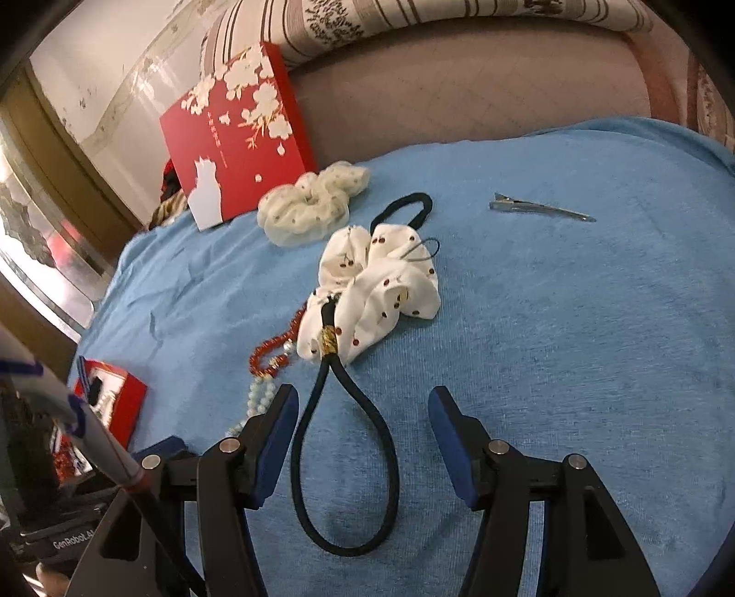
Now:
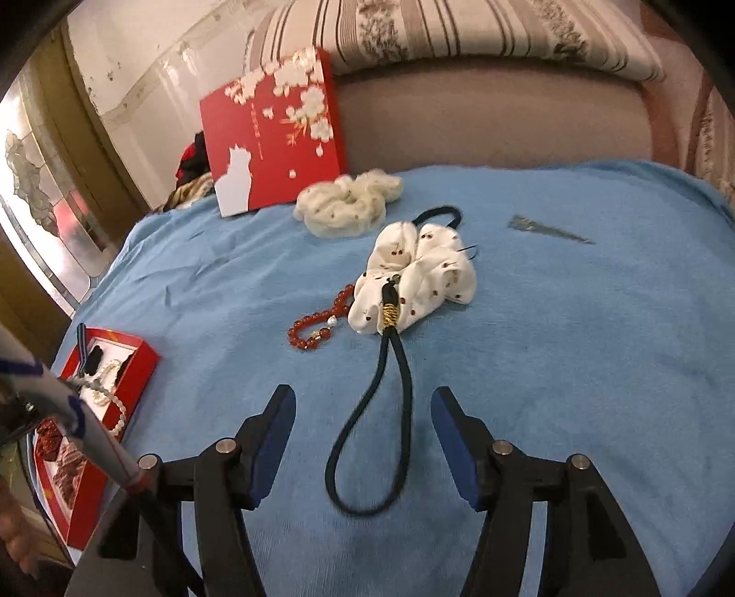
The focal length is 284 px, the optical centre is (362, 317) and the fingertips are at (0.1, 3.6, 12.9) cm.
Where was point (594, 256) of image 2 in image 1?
[594, 237]
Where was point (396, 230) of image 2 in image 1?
[343, 238]
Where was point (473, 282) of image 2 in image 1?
[433, 294]
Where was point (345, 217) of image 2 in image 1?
[307, 221]
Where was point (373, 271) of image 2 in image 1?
[324, 288]
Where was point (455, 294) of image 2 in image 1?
[412, 311]
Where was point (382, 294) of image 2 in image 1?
[321, 322]
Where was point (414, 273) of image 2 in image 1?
[351, 297]
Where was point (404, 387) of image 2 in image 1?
[370, 416]
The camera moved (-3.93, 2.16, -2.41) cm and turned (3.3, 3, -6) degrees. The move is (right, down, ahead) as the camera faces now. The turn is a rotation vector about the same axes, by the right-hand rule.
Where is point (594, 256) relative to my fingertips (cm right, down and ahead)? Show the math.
In image 1: (594, 237)
Lens distortion: too large to triangulate
Depth by eye ~ 17.7 cm
Right of the camera ~ 19.8 cm
Down from the camera ~ -5.2 cm
From the fingertips = (right, down, depth) - fingertips = (19.8, -5.2, 17.7) - (0.1, 3.6, 12.9) = (19.7, -8.8, 4.8) cm
Between the fingers? no
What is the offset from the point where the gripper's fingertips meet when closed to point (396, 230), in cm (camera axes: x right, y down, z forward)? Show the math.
In image 1: (343, 238)
Lens distortion: small
With the camera's turn undone = (343, 238) rotated by (-3.3, -3, 6) degrees = (336, 253)
Parallax in x = 336 - 396 = -60 px
Pixels from centre = 336 - 362 = -26 px
Depth = (focal length * move right - pixels from centre * move ahead) / parallax = (284 * (-3.93) - (-26) * (-2.41)) / (-60) = (-1116.12 - 62.66) / (-60) = -1178.78 / (-60) = 19.6 cm
Right of the camera ~ 2.4 cm
Down from the camera ~ -6.3 cm
From the fingertips = (right, down, depth) - fingertips = (2.4, -6.3, 19.6) - (0.1, 3.6, 12.9) = (2.3, -9.9, 6.7) cm
Between the fingers? no
